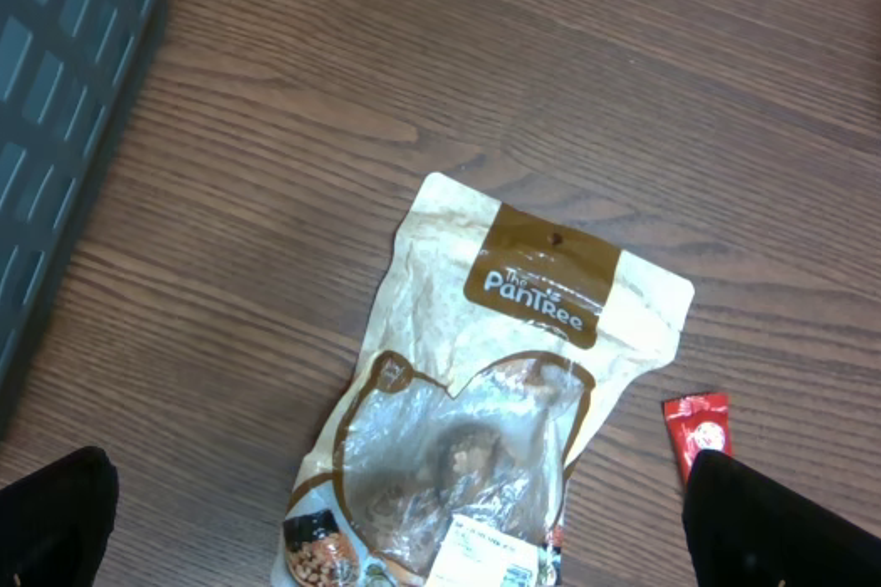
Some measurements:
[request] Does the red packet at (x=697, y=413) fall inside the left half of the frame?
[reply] No
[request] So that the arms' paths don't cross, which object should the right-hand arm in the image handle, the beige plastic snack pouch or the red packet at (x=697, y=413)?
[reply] The red packet
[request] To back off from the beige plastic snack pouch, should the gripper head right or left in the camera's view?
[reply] Left
